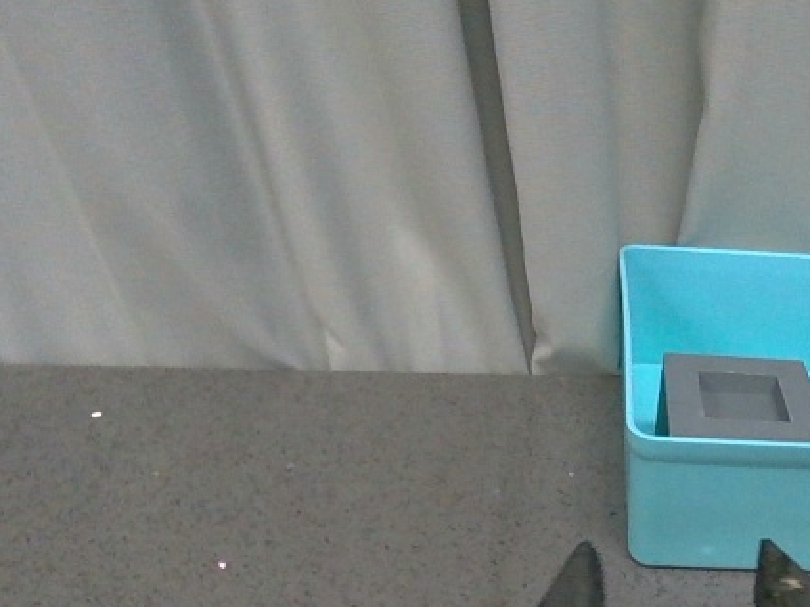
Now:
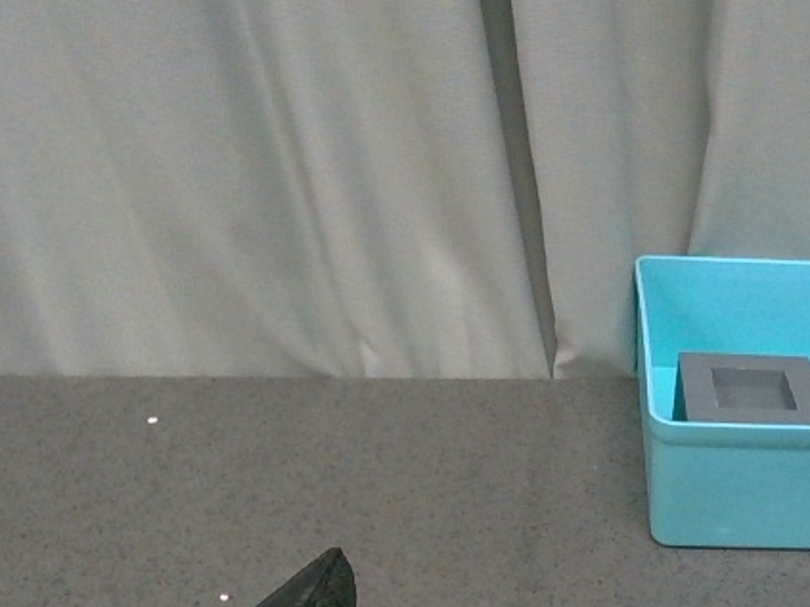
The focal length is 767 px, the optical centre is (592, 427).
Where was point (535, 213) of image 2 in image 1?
[511, 198]
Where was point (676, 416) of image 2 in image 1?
[658, 429]
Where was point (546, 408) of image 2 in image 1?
[522, 408]
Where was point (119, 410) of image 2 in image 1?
[61, 403]
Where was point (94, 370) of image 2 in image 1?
[38, 357]
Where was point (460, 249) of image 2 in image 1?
[431, 235]
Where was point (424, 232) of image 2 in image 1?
[391, 216]
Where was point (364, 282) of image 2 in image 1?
[327, 269]
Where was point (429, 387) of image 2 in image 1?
[398, 382]
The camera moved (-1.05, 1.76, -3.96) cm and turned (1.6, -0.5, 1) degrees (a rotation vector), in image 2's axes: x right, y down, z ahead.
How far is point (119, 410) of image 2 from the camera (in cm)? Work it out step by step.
In image 1: (61, 403)
Lens distortion: small
With the camera's turn undone = (61, 403) rotated by (-1.6, 0.5, -1) degrees = (71, 434)
Parallax in x = 71 − 119 = -48 px
Pixels from centre = 71 − 592 = -521 px
Depth = (focal length × move right − pixels from centre × move ahead) / parallax = (767 × (-1.05) − (-521) × (-3.96)) / (-48) = (-805.35 − 2063.16) / (-48) = -2868.51 / (-48) = 59.8 cm
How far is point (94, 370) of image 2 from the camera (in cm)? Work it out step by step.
In image 1: (38, 357)
Lens distortion: small
With the camera's turn undone = (38, 357) rotated by (-1.6, 0.5, -1) degrees = (48, 388)
Parallax in x = 48 − 94 = -46 px
Pixels from centre = 48 − 592 = -544 px
Depth = (focal length × move right − pixels from centre × move ahead) / parallax = (767 × (-1.05) − (-544) × (-3.96)) / (-46) = (-805.35 − 2154.24) / (-46) = -2959.59 / (-46) = 64.3 cm
